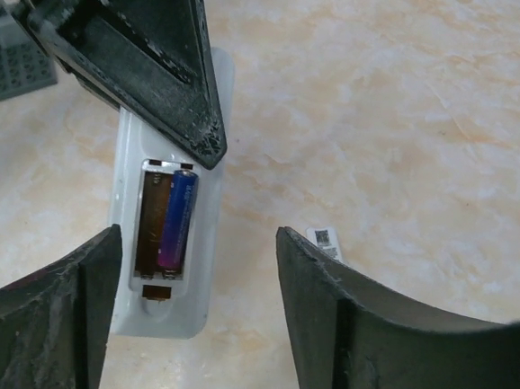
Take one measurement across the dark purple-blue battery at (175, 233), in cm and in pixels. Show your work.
Actual size: about 4.4 cm
Edges: (168, 271), (187, 170)
Size in the image = sqrt((187 - 168)^2 + (271 - 170)^2) = 103 px
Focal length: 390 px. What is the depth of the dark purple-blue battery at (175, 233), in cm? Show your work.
Distance from the camera = focal length * actual size / size in the image = 390 * 4.4 / 103 = 16.7 cm
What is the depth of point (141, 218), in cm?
16.4
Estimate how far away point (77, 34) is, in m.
0.142
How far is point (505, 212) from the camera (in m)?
0.323
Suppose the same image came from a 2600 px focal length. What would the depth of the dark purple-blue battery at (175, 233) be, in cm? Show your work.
Distance from the camera = focal length * actual size / size in the image = 2600 * 4.4 / 103 = 111.1 cm
